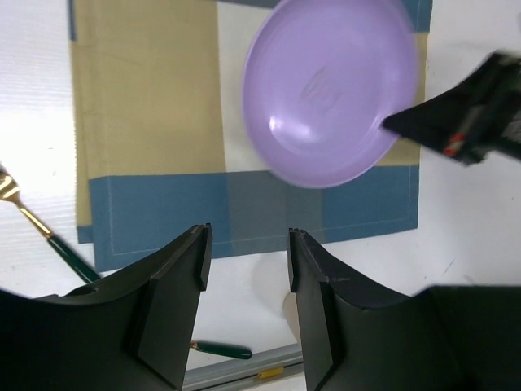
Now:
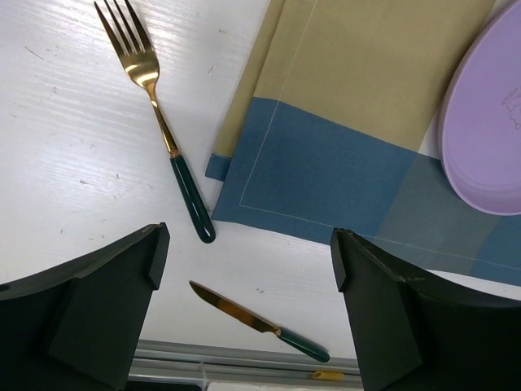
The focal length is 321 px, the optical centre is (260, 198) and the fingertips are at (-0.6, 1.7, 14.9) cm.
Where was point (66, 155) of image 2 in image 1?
out of view
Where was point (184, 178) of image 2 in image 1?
[65, 250]
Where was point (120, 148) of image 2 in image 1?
[7, 247]
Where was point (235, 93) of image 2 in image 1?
[77, 181]
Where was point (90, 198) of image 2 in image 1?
out of view
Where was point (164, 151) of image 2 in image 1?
[41, 238]
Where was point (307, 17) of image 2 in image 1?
[103, 121]
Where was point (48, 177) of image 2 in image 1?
out of view
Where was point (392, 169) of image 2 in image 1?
[214, 189]
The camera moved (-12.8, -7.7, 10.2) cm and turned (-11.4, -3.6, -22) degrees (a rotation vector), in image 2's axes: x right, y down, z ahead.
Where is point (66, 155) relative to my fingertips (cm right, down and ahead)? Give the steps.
Match in image 1: out of view, so can't triangulate
Depth by eye ≈ 23.8 cm
Right of the camera ≈ -14.6 cm
Down from the camera ≈ -3.3 cm
From the fingertips = (right, down, depth) - fingertips = (-14.6, -3.3, 23.8) - (-0.6, 1.7, 14.9) = (-14.0, -5.0, 8.9) cm
Would the fingertips close on that exact spot? no
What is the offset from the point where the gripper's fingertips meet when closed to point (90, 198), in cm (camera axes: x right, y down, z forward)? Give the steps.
Match in image 1: out of view, so can't triangulate
Depth by eye ≈ 25.5 cm
Right of the camera = (x - centre x) * depth / focal length = (90 - 260) * 25.5 / 321 = -13.5 cm
Down from the camera = (y - centre y) * depth / focal length = (198 - 198) * 25.5 / 321 = 0.0 cm
From the fingertips = (right, down, depth) - fingertips = (-13.5, 0.0, 25.5) - (-0.6, 1.7, 14.9) = (-12.9, -1.7, 10.6) cm
Would the fingertips close on that exact spot? no
